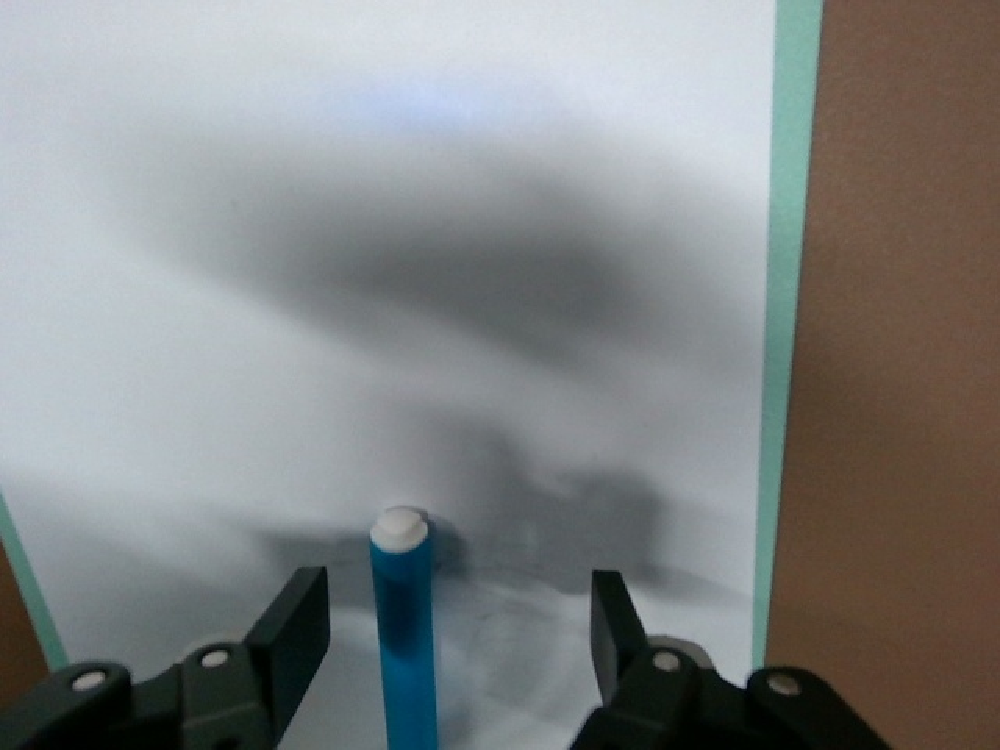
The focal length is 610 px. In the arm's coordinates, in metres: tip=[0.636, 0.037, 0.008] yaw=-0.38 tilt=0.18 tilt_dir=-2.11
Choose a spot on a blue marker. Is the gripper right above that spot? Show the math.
Blue marker: at (402, 625)
Where the gripper would land: (466, 575)
Gap right in the picture ≈ -0.018 m
Gap up in the picture ≈ -0.007 m
Picture right, in the arm's axes = (cos(yaw), sin(yaw)) = (cos(-0.38), sin(-0.38)) = (0.929, -0.371)
Picture up, in the arm's axes = (-sin(yaw), cos(yaw)) = (0.371, 0.929)
Move = gap right · picture right + gap up · picture up = -0.018 · (0.929, -0.371) + (-0.007) · (0.371, 0.929) = (-0.019, 0.000) m
Goal = tip + move = (0.636, 0.037) + (-0.019, 0.000) = (0.617, 0.037) m
Length of the move = √((-0.019)² + 0.000²) = 0.019 m
Lined up (within 0.02 m)? 0.019 < 0.02, so yes
